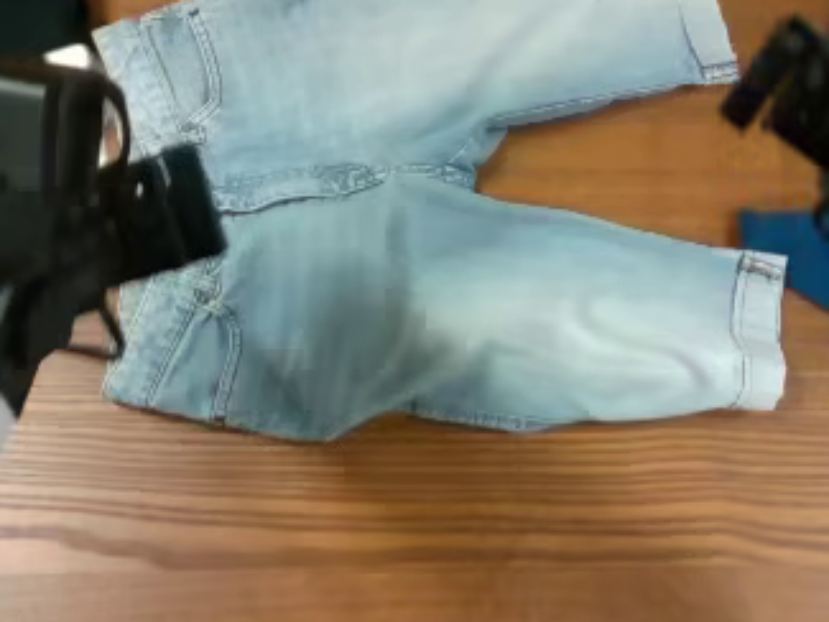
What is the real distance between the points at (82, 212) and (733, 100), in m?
0.368
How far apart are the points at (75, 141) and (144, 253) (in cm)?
12.1
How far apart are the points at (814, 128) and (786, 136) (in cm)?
1.7
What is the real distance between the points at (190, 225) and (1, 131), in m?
0.165
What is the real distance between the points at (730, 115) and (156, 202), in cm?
32.9
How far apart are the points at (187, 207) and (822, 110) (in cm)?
35.9
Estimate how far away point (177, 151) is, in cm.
66.1
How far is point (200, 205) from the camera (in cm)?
66.1
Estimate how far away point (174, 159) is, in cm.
66.2
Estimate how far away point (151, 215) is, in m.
0.643
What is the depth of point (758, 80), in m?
0.662
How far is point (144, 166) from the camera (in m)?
0.637
